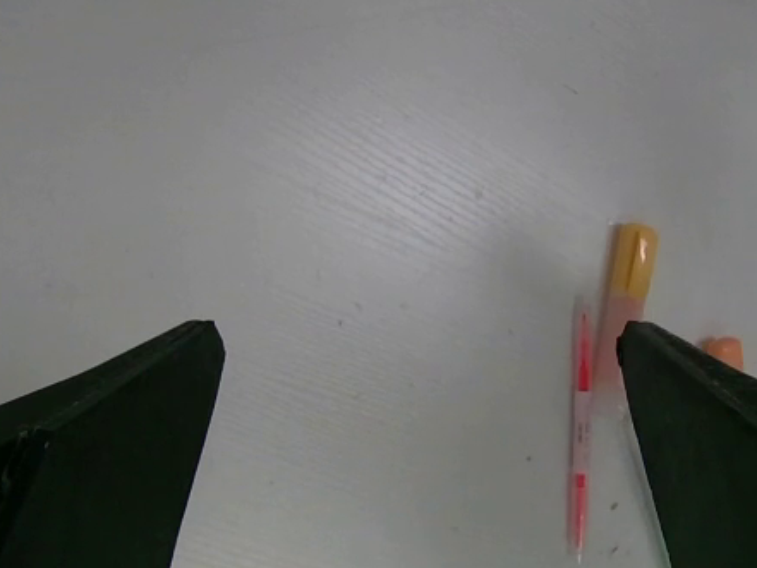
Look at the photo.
Q: What depth does the camera see the red pen at <581, 433> at?
A: 39.1 cm
Q: How far do I shift left or right to line up with the red pen at <581, 433>?
A: Right by 8.5 cm
